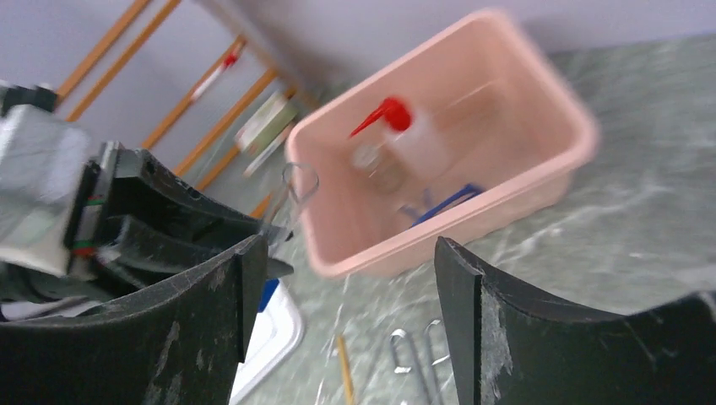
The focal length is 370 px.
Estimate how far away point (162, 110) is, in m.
0.801
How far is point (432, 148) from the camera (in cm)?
45.7
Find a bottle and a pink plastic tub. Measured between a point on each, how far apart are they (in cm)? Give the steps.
Bottle: at (414, 141), depth ~ 43.0 cm
Pink plastic tub: at (515, 122), depth ~ 46.9 cm
Difference across the image ~ 13.9 cm
Depth difference = 46.9 - 43.0 = 3.9 cm
Distance = sqrt(difference across the image**2 + depth difference**2) = sqrt(13.9**2 + 3.9**2) = 14.4 cm
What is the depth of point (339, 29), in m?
0.562
